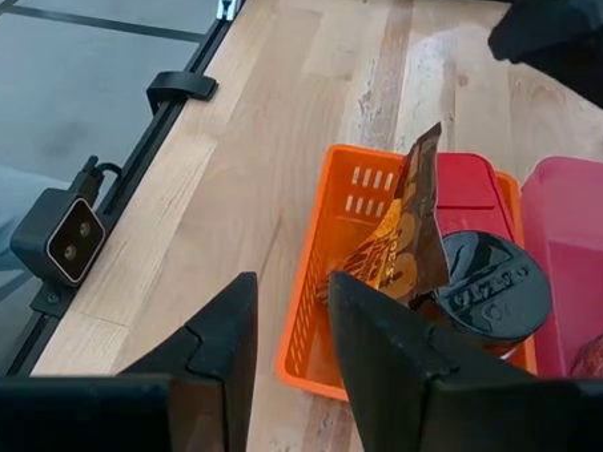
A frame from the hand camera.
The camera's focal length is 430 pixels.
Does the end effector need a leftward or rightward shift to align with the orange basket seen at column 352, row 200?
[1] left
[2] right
2
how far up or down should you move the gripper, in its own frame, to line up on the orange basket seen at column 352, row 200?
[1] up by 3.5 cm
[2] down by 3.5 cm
2
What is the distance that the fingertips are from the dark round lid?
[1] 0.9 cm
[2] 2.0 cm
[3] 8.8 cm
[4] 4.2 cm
3
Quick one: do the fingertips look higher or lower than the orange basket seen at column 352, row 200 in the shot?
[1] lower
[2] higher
1
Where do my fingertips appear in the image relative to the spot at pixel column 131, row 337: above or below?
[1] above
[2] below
1
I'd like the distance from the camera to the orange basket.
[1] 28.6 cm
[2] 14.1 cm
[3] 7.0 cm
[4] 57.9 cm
1
